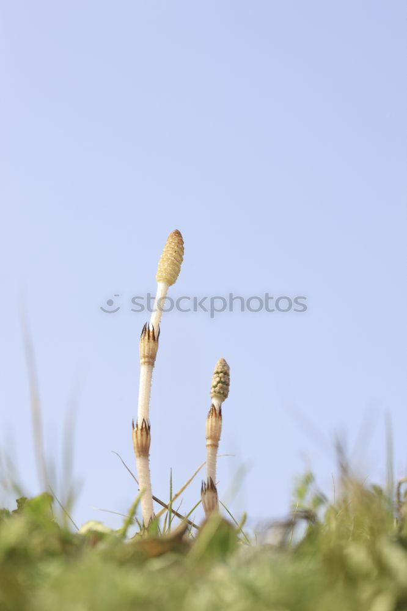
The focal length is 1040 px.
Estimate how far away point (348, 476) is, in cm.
33.0
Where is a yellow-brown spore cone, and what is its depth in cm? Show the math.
Location: (171, 259)
Edges: (165, 283), (177, 229)
Span in the image = √((177 - 165)² + (283 - 229)²) = 55 px
True span ≈ 2.7 cm
Distance = focal length · true span / span in the image = 1040 · 2.7 / 55 = 51.1 cm
